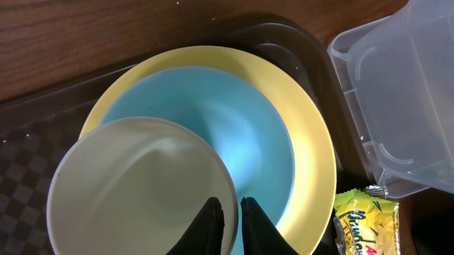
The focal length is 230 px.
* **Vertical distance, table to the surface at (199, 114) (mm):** 23
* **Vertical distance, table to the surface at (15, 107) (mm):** 0
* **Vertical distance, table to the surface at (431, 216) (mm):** 0
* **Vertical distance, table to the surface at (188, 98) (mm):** 31
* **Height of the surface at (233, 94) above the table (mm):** 37
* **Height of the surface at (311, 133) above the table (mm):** 18
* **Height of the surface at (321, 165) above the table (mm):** 17
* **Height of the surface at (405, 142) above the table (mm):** 20
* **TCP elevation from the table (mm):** 86
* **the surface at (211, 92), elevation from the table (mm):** 35
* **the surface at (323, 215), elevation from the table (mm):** 17
